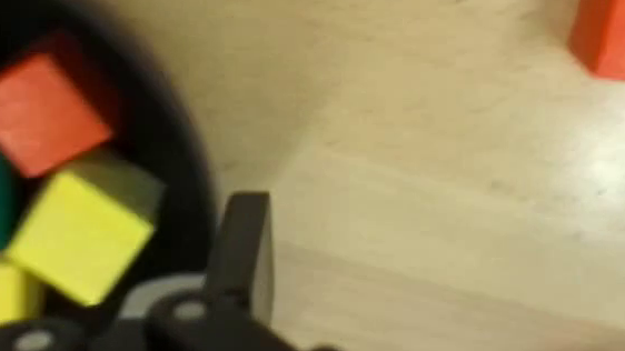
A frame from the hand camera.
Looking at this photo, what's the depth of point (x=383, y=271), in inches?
It's about 12.9 in away.
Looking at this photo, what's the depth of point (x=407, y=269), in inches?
It's about 12.8 in away.
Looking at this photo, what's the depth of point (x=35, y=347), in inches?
It's about 4.1 in away.
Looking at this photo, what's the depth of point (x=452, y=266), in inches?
It's about 12.8 in away.
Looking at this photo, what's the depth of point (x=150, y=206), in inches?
It's about 10.9 in away.
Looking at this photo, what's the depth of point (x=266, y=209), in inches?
It's about 5.8 in away.
